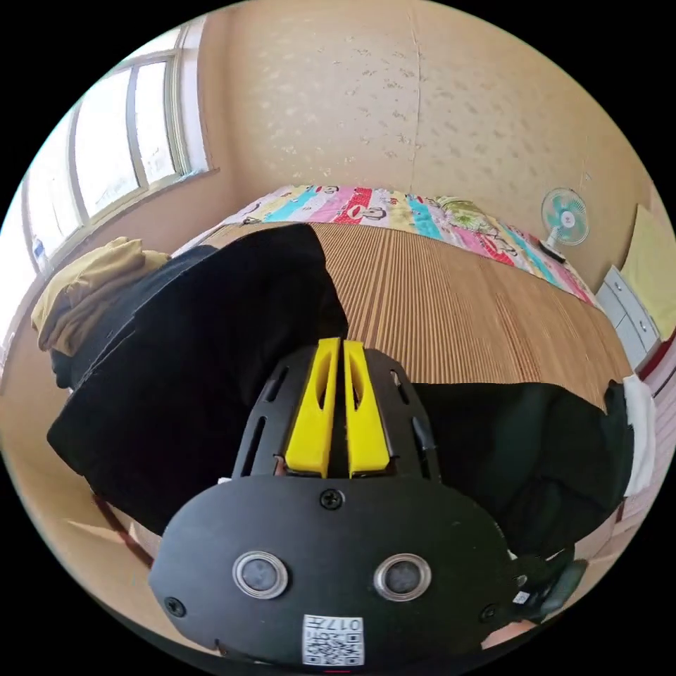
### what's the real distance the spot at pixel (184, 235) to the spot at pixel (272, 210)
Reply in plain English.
Estimated: 0.819m.

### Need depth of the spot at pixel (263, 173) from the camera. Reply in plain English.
The depth is 1.390m.

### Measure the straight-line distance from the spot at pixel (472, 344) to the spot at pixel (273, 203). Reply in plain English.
My estimate is 1.446m.

